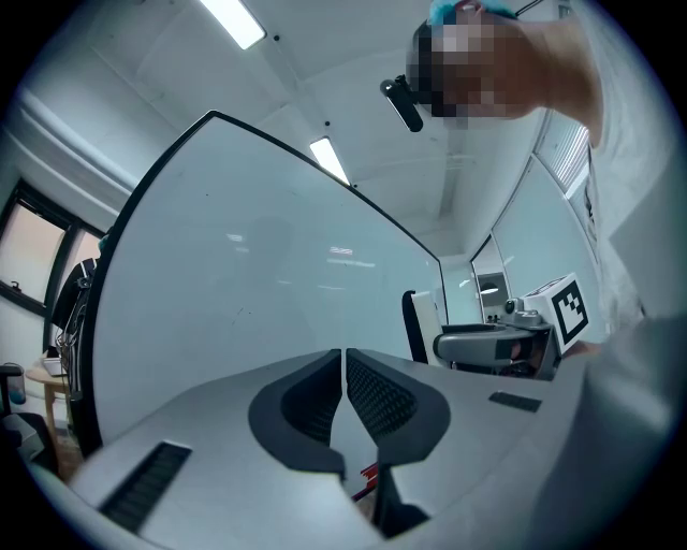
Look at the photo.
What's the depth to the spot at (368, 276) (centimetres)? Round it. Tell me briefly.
The spot at (368, 276) lies at roughly 43cm from the camera.
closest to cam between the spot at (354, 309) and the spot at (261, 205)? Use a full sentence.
Weighing the spot at (354, 309) against the spot at (261, 205) for camera distance, the nearer is the spot at (261, 205).
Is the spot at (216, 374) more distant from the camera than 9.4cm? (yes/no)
yes
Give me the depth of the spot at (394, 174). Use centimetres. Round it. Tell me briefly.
The spot at (394, 174) is at a depth of 215cm.
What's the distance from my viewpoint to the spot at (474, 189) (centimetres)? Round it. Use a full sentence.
The distance between the lens and the spot at (474, 189) is 173cm.
